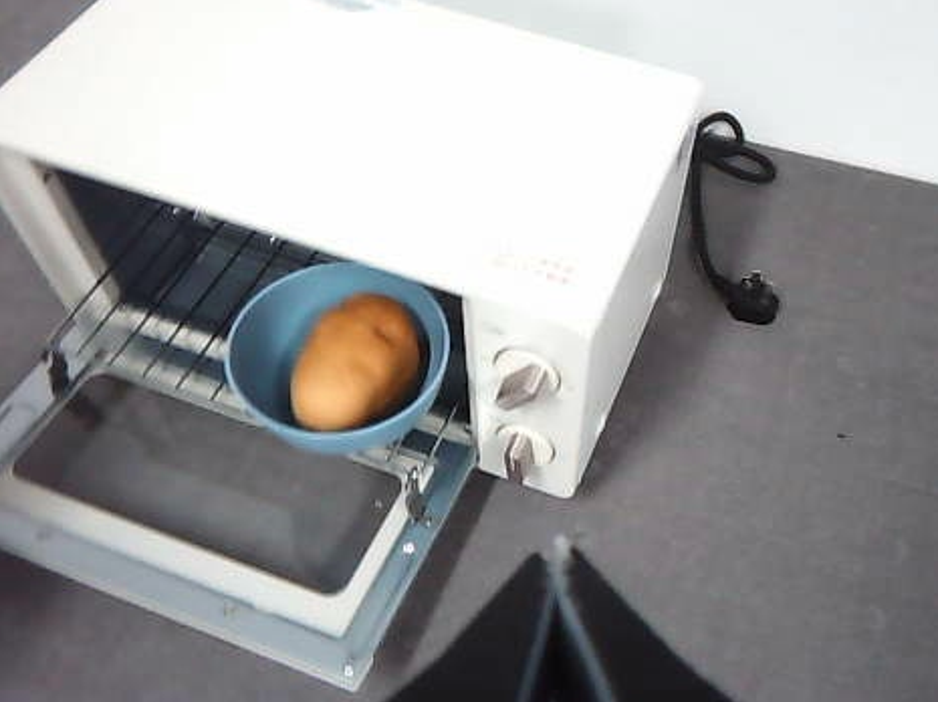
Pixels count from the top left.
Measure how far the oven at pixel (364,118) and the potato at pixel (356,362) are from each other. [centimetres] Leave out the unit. 13.7
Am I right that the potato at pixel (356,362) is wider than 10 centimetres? No
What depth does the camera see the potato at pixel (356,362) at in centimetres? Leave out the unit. 48.1
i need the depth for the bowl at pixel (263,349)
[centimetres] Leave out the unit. 51.2
